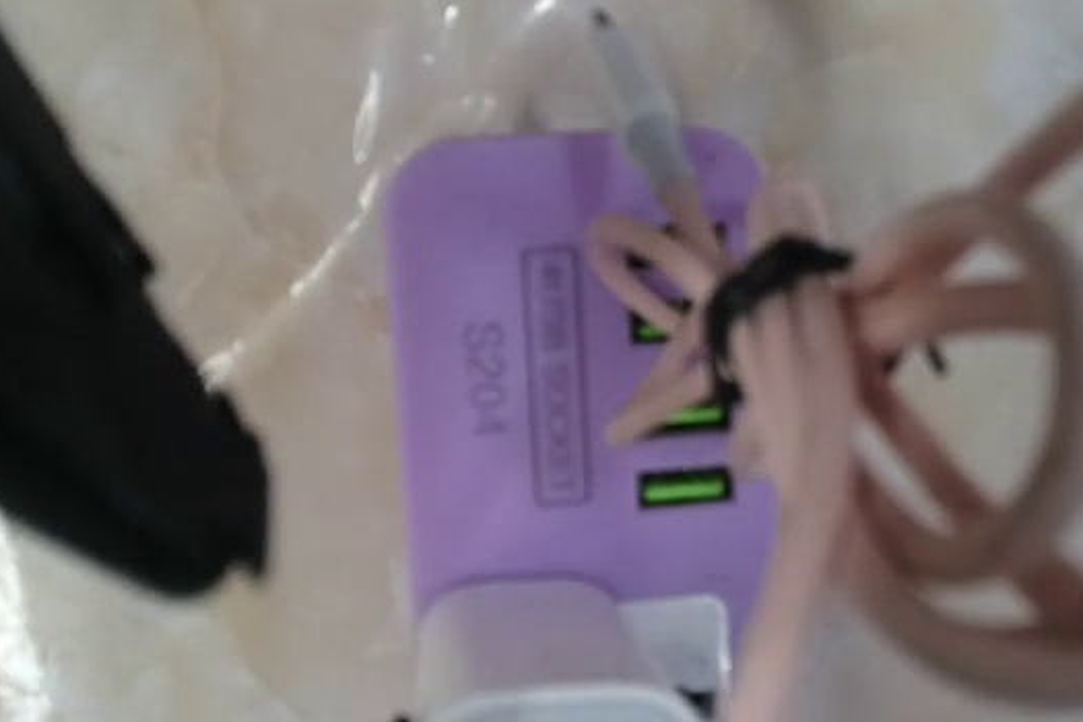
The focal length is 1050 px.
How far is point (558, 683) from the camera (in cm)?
8.7
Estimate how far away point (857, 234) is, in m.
0.164
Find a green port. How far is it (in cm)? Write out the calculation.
Pixel: (679, 489)
Edges: (638, 491), (730, 485)
Apparent size = √((730 - 638)² + (491 - 485)²) = 92 px
Actual size ≈ 1.2 cm
Depth = focal length × actual size / apparent size = 1050 × 1.2 / 92 = 13.7 cm
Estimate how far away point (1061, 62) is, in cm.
16.5
